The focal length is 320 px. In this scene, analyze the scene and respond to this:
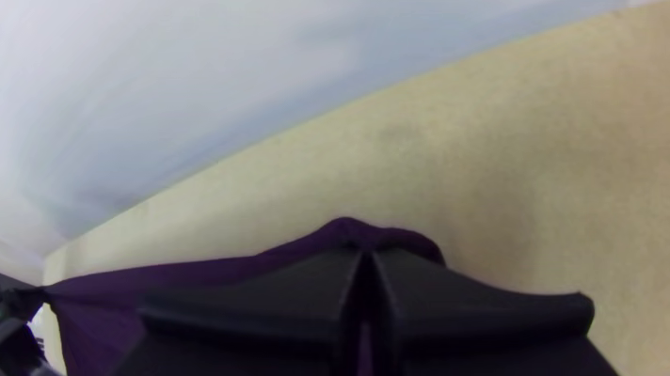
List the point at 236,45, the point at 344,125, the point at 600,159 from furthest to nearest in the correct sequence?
the point at 236,45 > the point at 344,125 > the point at 600,159

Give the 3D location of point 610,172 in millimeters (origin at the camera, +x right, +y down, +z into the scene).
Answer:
(153, -5, 133)

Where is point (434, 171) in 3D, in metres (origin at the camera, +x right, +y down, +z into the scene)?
(0.059, -0.009, 0.186)

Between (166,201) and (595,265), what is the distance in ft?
1.182

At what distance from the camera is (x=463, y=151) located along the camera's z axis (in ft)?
0.596

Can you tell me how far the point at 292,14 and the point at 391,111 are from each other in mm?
126

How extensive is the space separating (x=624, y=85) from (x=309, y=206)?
0.232 metres

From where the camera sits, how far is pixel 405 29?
0.881 feet

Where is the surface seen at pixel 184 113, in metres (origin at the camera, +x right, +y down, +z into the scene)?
(-0.172, -0.081, 0.332)

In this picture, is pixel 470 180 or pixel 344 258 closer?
pixel 344 258

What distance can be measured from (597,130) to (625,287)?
94mm

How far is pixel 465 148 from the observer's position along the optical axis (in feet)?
0.596

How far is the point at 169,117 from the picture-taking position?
335mm

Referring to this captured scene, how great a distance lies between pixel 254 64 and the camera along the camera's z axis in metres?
0.289

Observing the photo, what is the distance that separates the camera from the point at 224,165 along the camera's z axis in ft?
0.910

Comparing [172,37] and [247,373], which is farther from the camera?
[172,37]

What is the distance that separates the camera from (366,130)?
219 millimetres

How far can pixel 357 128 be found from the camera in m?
0.224

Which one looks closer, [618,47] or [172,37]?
[618,47]

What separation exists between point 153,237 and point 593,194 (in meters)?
0.371

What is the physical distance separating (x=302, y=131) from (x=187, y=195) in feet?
0.445

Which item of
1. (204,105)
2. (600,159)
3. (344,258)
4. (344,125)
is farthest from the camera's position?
(204,105)

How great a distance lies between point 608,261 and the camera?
12.1 centimetres
